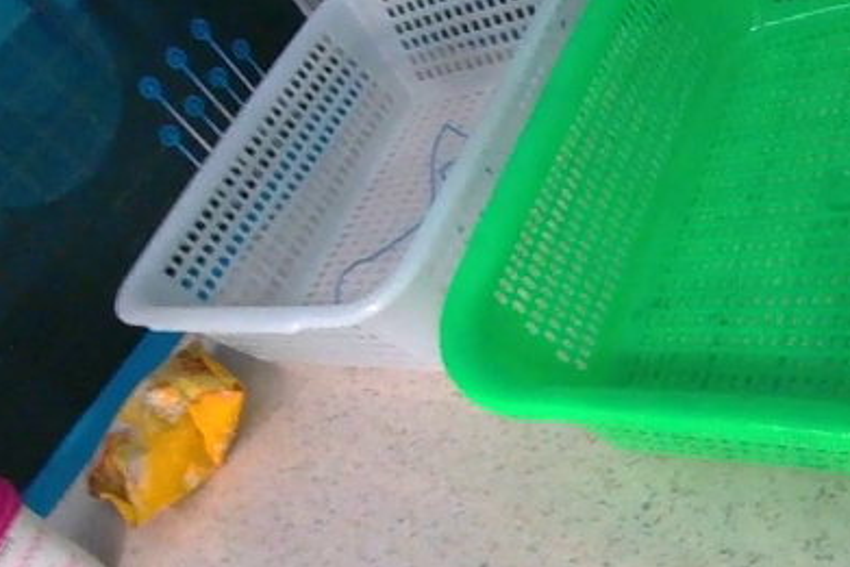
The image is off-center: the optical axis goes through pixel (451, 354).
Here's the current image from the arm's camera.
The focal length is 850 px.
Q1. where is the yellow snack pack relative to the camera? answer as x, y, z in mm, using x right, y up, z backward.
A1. [-177, -54, -548]

